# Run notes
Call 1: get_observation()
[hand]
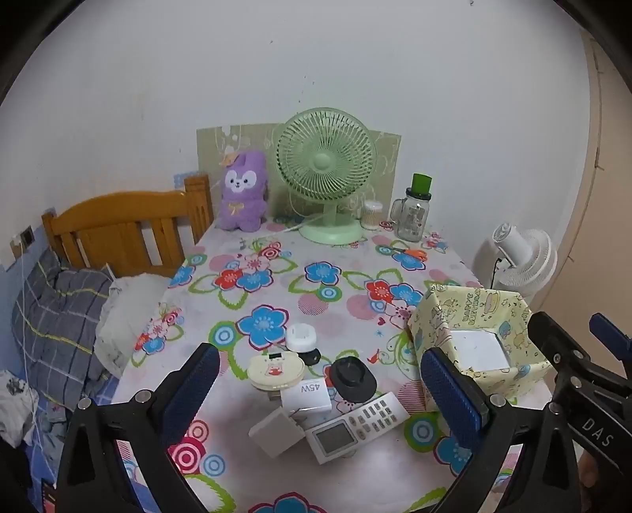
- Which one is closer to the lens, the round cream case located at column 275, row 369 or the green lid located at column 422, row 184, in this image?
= round cream case
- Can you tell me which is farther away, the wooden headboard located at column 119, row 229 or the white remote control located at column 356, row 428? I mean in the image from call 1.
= wooden headboard
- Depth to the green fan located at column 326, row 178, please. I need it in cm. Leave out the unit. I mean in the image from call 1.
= 47
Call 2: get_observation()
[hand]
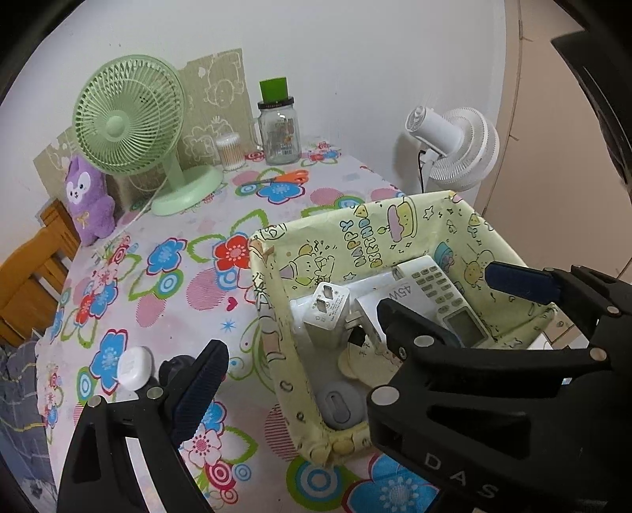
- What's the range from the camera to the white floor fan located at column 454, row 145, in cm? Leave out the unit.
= 53
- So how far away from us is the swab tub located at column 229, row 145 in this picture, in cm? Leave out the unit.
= 44
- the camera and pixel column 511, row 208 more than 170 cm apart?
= no
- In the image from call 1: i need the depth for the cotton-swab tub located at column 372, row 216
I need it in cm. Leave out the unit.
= 67
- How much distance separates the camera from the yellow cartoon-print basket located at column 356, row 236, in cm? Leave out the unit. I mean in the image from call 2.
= 20
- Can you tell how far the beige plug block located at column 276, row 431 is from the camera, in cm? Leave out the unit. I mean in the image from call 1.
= 22
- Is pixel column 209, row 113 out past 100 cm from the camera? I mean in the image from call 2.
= no
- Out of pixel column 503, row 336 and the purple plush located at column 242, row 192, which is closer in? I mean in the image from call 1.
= pixel column 503, row 336
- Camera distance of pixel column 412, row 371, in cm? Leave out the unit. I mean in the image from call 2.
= 7
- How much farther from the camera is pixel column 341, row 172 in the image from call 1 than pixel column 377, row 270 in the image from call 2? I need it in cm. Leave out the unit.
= 22
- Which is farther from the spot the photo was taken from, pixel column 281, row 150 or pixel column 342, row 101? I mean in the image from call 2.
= pixel column 342, row 101
